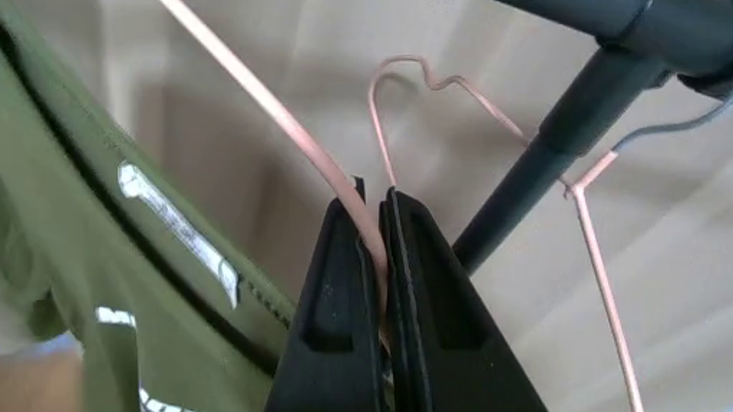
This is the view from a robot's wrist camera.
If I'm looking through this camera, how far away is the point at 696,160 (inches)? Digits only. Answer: 19.2
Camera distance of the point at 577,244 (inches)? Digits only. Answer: 23.1
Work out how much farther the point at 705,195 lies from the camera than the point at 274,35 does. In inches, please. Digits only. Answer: 5.5
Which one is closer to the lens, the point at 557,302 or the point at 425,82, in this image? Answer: point at 425,82
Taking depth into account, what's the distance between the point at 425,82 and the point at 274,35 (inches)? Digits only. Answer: 5.3
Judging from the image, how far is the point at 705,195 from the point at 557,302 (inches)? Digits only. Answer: 9.2
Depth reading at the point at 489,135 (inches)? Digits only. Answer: 18.4
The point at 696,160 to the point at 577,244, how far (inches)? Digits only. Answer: 6.0
